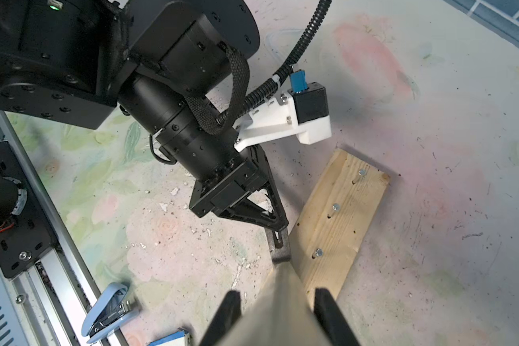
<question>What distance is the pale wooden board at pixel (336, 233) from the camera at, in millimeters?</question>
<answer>Depth: 326 mm.</answer>
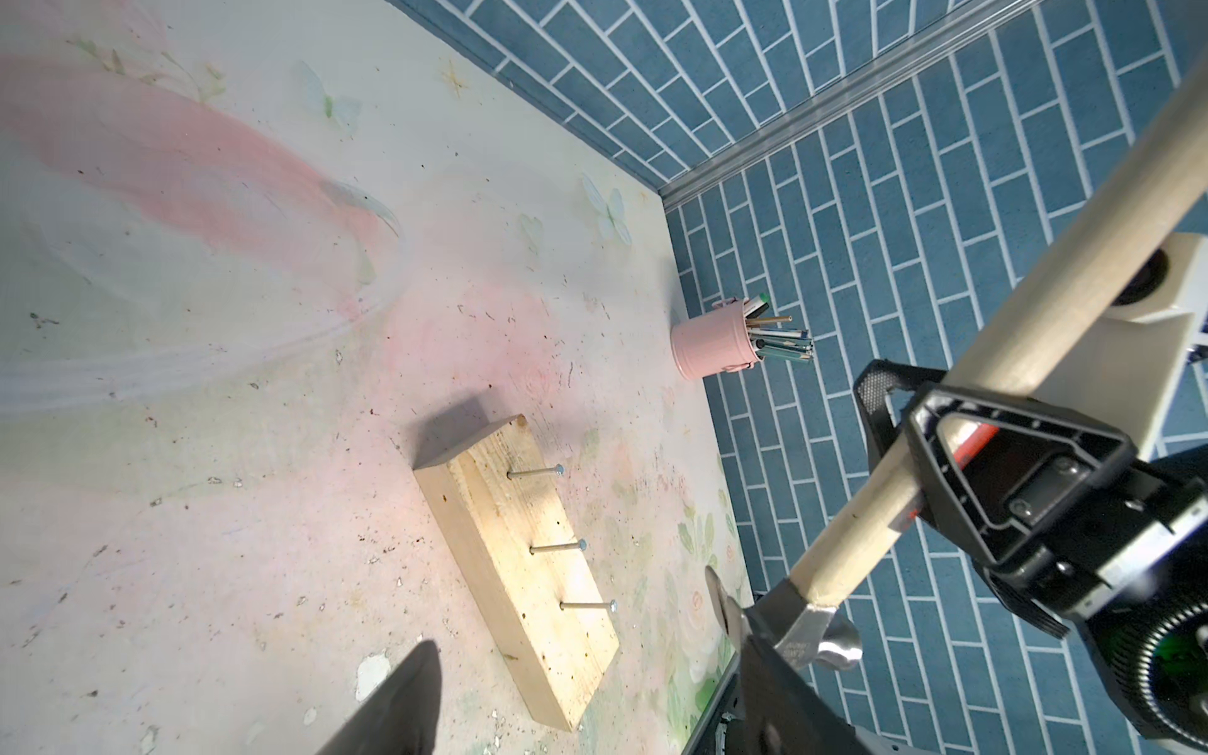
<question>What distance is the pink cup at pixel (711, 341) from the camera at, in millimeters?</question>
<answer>Depth: 630 mm.</answer>
